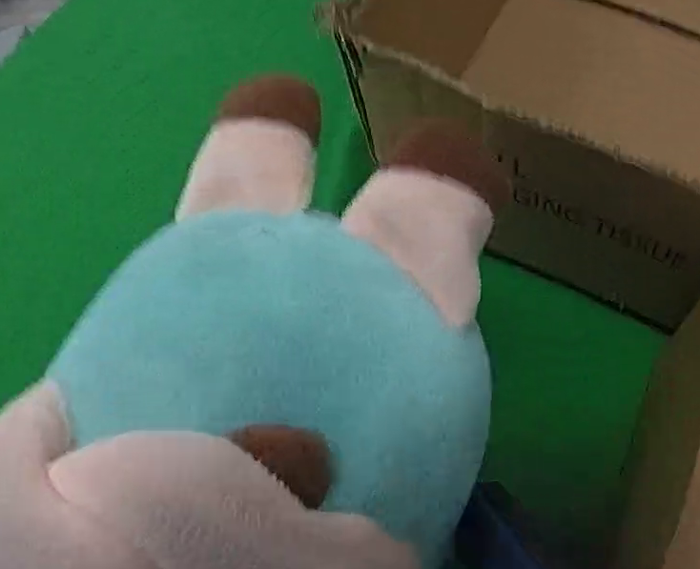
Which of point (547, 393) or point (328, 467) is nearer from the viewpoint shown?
point (328, 467)

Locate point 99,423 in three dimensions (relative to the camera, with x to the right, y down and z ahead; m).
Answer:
(-0.038, 0.022, 0.083)

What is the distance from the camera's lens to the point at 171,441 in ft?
0.251

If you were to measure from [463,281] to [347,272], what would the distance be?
2.3cm

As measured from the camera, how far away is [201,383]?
86 millimetres

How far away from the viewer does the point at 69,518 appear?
0.071 m

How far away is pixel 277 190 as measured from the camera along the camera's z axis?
112mm

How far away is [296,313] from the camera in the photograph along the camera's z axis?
93 mm

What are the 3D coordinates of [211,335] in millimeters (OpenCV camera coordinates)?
(-21, 8, 89)

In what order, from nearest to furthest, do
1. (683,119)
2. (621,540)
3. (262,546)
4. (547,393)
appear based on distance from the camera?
(262,546) → (621,540) → (547,393) → (683,119)

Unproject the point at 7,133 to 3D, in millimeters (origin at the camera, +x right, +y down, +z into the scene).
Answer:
(-217, -103, 325)

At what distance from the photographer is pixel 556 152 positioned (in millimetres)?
165

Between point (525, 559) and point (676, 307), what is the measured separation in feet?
0.438

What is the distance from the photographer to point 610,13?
29.7 cm

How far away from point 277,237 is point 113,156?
232 mm

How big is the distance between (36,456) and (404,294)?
0.066 meters

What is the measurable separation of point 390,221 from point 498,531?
63 mm

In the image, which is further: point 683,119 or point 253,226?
point 683,119

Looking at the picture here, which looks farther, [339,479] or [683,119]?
[683,119]

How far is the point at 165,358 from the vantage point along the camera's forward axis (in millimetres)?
87

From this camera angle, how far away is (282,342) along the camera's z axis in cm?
9.0

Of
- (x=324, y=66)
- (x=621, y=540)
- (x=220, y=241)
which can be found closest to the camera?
(x=220, y=241)

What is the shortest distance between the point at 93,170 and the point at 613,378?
0.877 ft
